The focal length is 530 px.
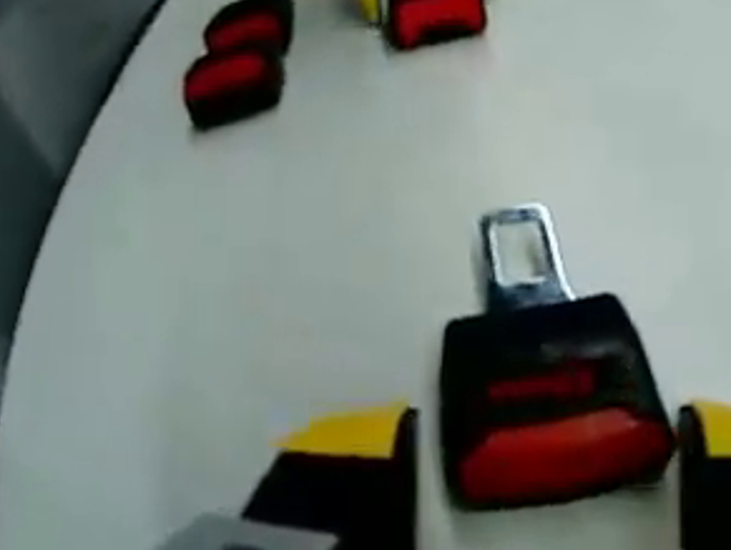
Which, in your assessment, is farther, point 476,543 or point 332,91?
point 332,91

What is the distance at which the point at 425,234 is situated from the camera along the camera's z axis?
0.603 feet

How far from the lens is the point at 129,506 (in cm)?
15.2

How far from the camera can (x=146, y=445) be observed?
0.537 ft

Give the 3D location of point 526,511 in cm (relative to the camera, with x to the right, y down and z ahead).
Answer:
(3.6, 6.2, 12.2)

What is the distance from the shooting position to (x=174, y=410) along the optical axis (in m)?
0.169

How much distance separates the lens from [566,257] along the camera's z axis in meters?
0.162

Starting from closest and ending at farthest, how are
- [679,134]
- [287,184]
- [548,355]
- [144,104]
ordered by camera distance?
[548,355], [679,134], [287,184], [144,104]

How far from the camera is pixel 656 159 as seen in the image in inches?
6.86

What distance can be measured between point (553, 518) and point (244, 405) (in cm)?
9.6

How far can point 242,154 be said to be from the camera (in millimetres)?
242

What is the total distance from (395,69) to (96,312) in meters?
0.185

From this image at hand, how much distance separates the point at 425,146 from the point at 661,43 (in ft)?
0.447

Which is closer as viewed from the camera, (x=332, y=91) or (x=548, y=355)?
(x=548, y=355)

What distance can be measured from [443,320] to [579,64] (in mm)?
148

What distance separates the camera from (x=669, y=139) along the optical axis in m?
0.178

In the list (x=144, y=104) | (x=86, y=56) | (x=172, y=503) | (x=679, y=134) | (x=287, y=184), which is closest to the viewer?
(x=172, y=503)

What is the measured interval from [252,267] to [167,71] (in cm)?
20.9

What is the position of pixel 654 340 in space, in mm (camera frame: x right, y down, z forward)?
(81, 22, 137)

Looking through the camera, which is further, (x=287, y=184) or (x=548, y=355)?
(x=287, y=184)

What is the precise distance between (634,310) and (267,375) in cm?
11.6

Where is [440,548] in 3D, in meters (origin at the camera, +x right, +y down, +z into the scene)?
(0.014, 0.071, 0.123)

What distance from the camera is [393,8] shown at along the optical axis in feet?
0.797
